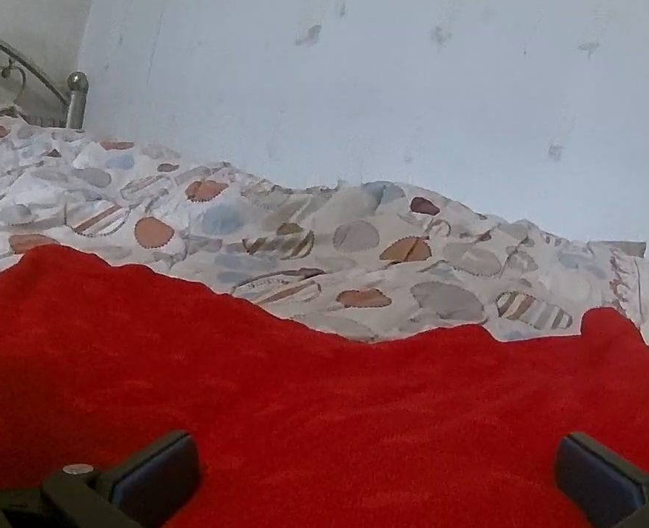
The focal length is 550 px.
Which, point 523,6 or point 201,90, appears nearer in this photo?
point 523,6

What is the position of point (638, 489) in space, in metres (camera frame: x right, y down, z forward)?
(0.058, 0.041, 0.085)

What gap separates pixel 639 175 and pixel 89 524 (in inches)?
59.84

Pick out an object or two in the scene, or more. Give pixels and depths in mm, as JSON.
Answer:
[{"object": "white wall", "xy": [408, 58], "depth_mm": 1481}]

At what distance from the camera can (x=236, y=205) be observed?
67.8 cm

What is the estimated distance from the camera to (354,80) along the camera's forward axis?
153.7cm

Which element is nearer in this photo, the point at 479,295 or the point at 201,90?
the point at 479,295

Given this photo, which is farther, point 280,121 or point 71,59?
point 71,59

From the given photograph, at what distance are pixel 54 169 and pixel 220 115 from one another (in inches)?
39.09

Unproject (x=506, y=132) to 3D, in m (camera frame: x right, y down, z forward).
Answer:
(0.481, -0.359, 1.406)

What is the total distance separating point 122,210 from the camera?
24.40 inches

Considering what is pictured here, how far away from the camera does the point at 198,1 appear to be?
1.69 meters

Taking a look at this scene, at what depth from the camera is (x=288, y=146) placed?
1611 millimetres

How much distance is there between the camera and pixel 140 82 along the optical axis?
178.0 cm

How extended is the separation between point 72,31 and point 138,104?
0.44 m

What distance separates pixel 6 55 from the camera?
1.49 m

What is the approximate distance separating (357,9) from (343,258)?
1.20 m

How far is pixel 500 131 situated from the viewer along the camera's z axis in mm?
1411
